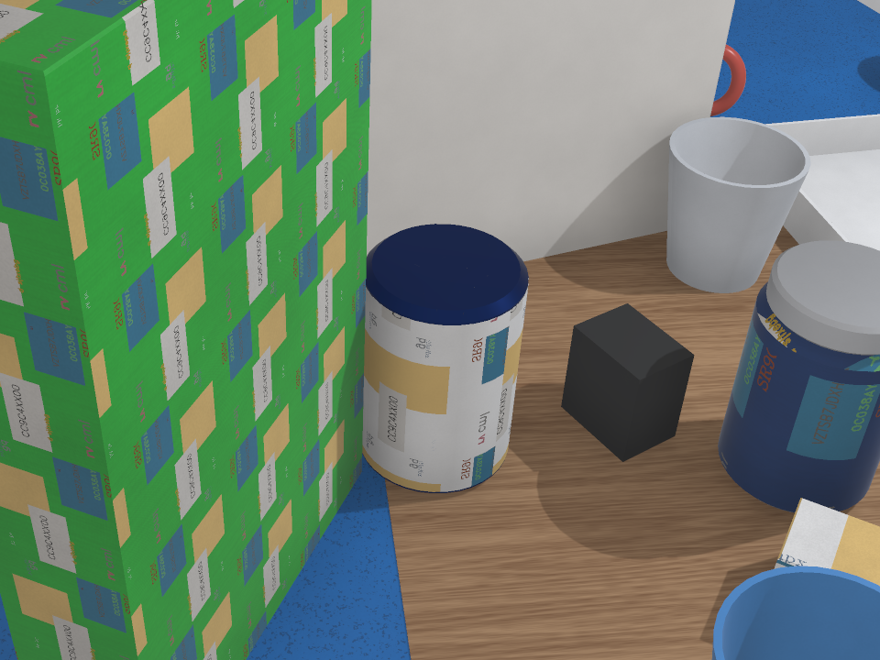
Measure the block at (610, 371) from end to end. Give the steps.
Real size ≈ 6.9 cm
Edges: (571, 341), (678, 423)
Size in the image = √((678 - 571)² + (423 - 341)²) = 135 px
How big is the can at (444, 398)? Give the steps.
Real size ≈ 12.6 cm
Edges: (442, 493), (448, 224)
Size in the image = √((448 - 442)² + (493 - 224)²) = 269 px
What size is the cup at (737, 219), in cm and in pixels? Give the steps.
Real size ≈ 10.3 cm
Edges: (735, 291), (740, 119)
Size in the image = √((740 - 735)² + (291 - 119)²) = 172 px
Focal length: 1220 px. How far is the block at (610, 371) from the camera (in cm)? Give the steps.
Depth = focal length · real size / size in the image = 1220 · 6.9 / 135 = 62.4 cm
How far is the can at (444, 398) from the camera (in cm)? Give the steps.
Depth = focal length · real size / size in the image = 1220 · 12.6 / 269 = 57.1 cm
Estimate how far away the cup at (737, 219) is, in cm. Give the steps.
Depth = focal length · real size / size in the image = 1220 · 10.3 / 172 = 73.1 cm
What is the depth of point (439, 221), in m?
0.69
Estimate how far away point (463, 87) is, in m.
0.64
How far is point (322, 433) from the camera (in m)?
0.52
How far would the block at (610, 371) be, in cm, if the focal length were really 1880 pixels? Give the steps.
Depth = focal length · real size / size in the image = 1880 · 6.9 / 135 = 96.1 cm
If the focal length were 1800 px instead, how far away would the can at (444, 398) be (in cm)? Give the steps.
Depth = focal length · real size / size in the image = 1800 · 12.6 / 269 = 84.3 cm
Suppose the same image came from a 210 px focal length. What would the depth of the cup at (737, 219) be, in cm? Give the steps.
Depth = focal length · real size / size in the image = 210 · 10.3 / 172 = 12.6 cm
